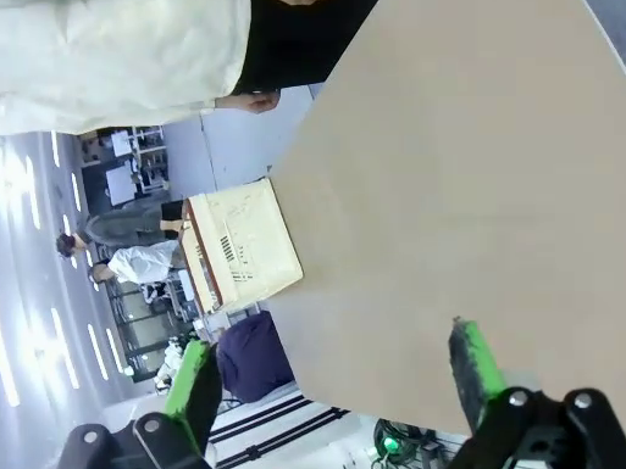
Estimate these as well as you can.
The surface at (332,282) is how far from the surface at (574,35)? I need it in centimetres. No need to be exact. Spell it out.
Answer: Sixty-six centimetres
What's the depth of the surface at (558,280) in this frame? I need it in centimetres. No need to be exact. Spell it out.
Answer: Thirty-nine centimetres
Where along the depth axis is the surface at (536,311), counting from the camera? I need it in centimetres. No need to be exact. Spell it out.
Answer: Forty-two centimetres
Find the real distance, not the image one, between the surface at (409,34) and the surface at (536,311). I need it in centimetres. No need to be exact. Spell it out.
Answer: Thirty-five centimetres
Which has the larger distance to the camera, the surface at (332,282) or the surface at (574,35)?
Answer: The surface at (332,282)
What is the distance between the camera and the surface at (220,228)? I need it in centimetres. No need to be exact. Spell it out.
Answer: Ninety-seven centimetres
